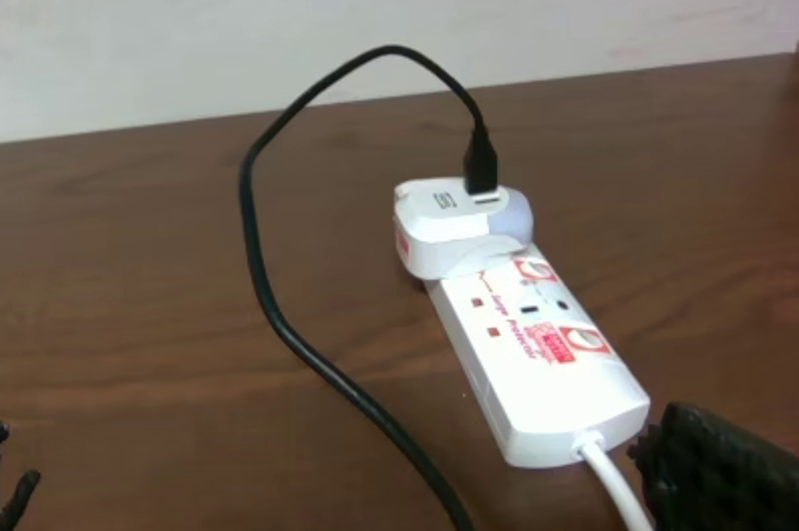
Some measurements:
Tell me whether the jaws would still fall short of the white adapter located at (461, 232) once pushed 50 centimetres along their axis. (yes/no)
No

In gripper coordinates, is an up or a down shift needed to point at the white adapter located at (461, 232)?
Down

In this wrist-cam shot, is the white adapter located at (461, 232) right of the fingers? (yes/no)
Yes

